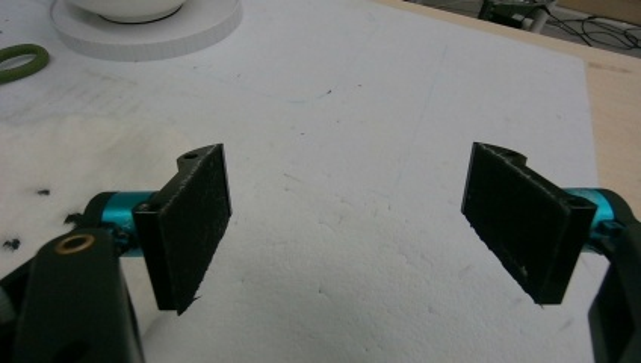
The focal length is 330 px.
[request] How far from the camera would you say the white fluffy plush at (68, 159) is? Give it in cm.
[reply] 20.0 centimeters
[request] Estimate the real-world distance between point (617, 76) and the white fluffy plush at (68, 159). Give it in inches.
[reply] 17.2 inches
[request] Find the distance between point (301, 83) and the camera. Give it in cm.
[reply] 26.0 centimeters
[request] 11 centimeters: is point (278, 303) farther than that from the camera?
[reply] yes
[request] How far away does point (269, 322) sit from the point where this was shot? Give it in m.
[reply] 0.147 meters
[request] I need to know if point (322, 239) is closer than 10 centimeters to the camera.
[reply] no
